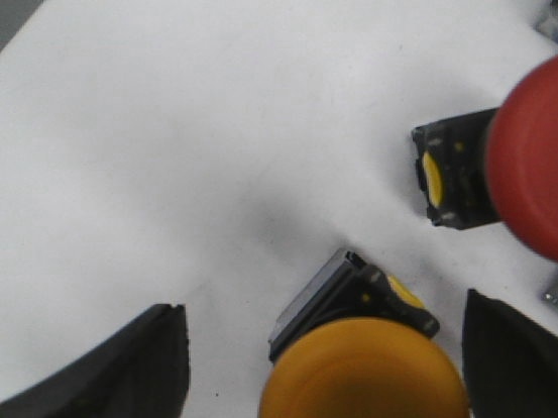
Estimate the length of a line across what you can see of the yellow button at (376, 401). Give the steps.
Physical span ≈ 3.7 cm
Edges: (261, 401), (466, 401)
Span in the image = 466 − 261 = 205 px
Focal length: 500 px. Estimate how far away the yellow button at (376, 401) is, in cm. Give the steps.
Distance = focal length × physical span ÷ span in the image = 500 × 3.7 ÷ 205 = 9.0 cm
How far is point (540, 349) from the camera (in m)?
0.087
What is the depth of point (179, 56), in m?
0.158
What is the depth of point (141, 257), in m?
0.163
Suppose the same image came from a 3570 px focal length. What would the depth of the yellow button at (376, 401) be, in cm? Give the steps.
Distance = focal length × physical span ÷ span in the image = 3570 × 3.7 ÷ 205 = 64.4 cm
